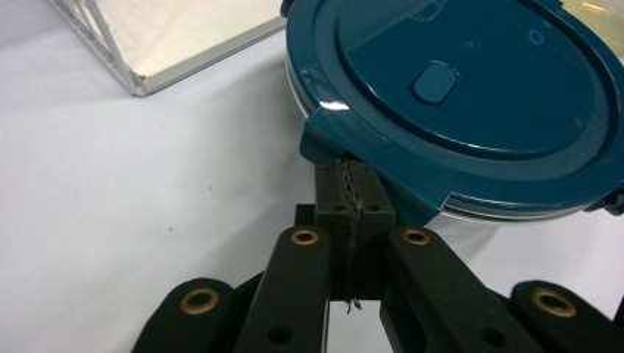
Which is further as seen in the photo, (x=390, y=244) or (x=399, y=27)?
(x=399, y=27)

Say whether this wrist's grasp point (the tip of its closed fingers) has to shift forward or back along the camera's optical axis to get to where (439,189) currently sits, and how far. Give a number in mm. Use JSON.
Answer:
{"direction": "back", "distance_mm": 20}

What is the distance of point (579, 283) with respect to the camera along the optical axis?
16.0 cm

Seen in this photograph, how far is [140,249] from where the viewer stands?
142mm

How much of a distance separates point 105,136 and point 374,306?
0.527 ft

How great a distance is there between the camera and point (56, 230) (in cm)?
14.1

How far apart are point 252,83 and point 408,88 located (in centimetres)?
11.6

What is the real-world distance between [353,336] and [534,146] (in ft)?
0.329

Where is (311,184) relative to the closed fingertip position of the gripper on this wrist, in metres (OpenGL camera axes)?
(-0.010, 0.003, -0.056)

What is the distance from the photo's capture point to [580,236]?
17.4cm

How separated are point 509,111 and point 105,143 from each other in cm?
18.6

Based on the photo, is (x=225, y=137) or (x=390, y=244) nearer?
(x=390, y=244)

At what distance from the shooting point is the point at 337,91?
0.111 metres

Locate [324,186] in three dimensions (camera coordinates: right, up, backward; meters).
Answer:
(0.003, -0.003, -0.088)

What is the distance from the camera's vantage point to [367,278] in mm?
82

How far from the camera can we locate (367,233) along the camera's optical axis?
78mm

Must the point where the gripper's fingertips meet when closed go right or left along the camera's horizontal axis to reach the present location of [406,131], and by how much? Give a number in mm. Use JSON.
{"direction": "right", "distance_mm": 21}

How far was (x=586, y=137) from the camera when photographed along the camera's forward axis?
0.367 feet

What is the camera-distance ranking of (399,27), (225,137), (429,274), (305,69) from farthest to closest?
(225,137), (399,27), (305,69), (429,274)

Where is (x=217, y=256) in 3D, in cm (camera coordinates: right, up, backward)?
(-4.3, -3.6, -14.5)

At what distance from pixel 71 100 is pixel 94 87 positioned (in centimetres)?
1.4

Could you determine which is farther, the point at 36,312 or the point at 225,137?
the point at 225,137

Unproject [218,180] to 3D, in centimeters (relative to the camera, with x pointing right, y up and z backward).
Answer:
(-4.8, -0.2, -16.4)

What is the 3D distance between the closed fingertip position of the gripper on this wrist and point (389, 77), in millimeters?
47

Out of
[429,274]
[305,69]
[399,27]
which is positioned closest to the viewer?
[429,274]

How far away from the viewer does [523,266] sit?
161 millimetres

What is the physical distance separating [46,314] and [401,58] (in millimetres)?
171
